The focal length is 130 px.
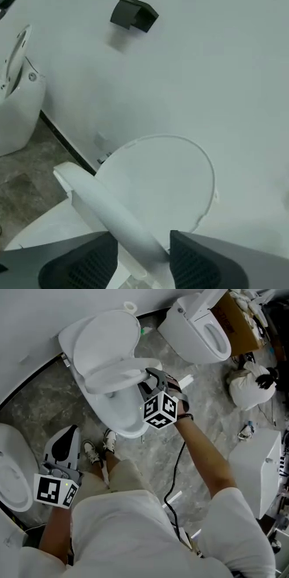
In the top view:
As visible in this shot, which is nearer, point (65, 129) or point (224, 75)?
point (224, 75)

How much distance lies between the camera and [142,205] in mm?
400

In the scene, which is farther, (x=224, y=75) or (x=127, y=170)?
(x=224, y=75)

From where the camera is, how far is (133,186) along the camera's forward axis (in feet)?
1.333

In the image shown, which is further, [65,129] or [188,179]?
[65,129]

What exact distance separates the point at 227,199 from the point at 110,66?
93.9cm

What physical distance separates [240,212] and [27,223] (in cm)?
121.7

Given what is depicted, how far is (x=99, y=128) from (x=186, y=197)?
693 millimetres

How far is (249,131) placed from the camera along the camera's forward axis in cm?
48.0

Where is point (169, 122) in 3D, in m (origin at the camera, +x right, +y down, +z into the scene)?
(0.117, -0.106, 0.630)

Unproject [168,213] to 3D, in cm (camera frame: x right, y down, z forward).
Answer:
(7.4, 20.8, 36.6)

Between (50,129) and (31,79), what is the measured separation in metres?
0.637

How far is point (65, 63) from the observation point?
806mm

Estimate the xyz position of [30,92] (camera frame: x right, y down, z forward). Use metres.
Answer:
(-0.640, -0.320, 0.602)

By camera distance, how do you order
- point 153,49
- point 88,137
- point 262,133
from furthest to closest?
point 88,137
point 153,49
point 262,133

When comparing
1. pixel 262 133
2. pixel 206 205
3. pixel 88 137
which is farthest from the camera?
pixel 88 137

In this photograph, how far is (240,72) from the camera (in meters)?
0.437

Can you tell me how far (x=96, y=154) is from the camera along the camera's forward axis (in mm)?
924

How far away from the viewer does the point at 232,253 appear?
54mm

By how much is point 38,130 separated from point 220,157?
141.4cm

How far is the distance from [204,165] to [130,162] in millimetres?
210

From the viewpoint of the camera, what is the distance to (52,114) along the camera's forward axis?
1044 mm

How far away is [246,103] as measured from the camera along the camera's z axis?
459 millimetres
